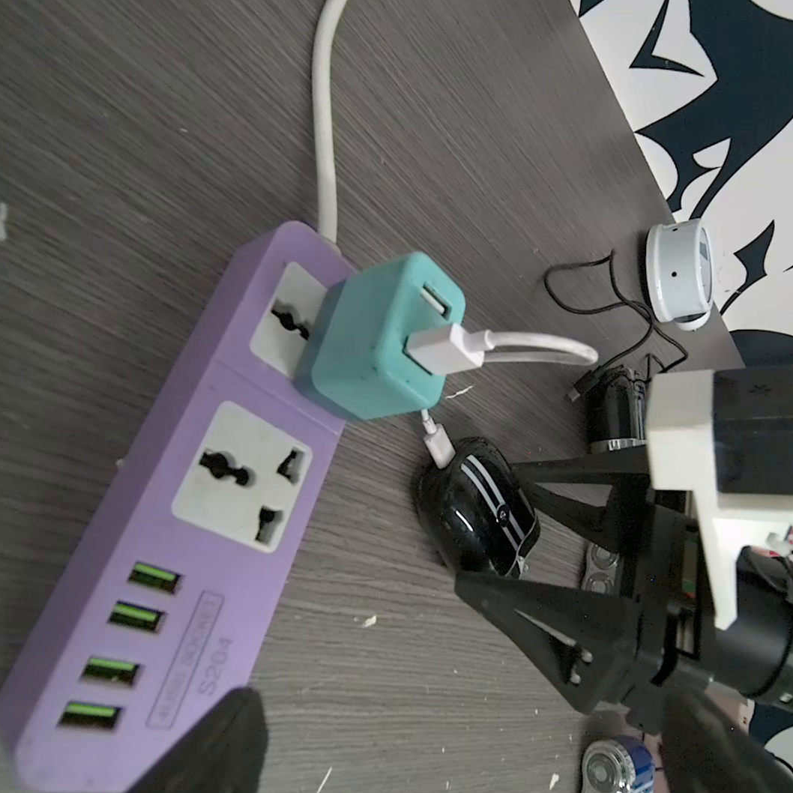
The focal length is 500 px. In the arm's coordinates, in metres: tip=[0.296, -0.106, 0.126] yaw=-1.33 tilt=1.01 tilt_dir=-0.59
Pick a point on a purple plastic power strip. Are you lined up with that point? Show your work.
Purple plastic power strip: pixel (193, 659)
Spot straight below the gripper: (454, 716)
Gap right in the picture ≈ -0.015 m
Gap up in the picture ≈ -0.001 m
Picture right, in the arm's axes = (cos(yaw), sin(yaw)) = (cos(-1.33), sin(-1.33)) = (0.238, -0.971)
Picture up, in the arm's axes = (-sin(yaw), cos(yaw)) = (0.971, 0.238)
Move = gap right × picture right + gap up × picture up = -0.015 × (0.238, -0.971) + (-0.001) × (0.971, 0.238) = (-0.005, 0.014) m
Goal = tip + move = (0.296, -0.106) + (-0.005, 0.014) = (0.291, -0.092) m
Distance to move = √((-0.005)² + 0.014²) = 0.015 m
Lined up (within 0.02 m)? 0.015 < 0.02, so yes
